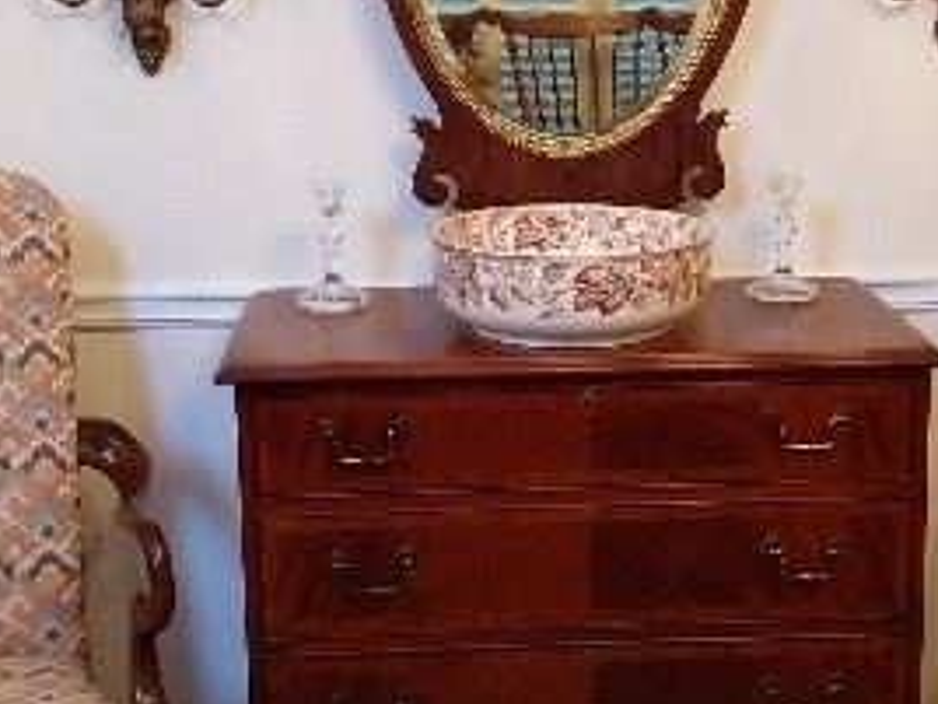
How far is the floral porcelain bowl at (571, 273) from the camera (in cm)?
218.4
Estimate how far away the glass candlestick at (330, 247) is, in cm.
242.4
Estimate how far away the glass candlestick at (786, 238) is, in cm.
248.0
